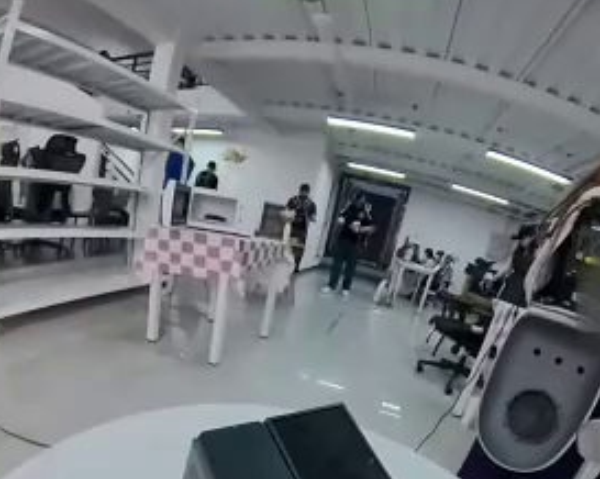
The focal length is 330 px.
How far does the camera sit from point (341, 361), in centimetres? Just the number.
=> 240.6
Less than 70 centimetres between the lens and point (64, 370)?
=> no
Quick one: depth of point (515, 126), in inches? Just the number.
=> 161.2
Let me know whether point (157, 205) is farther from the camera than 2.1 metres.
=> yes
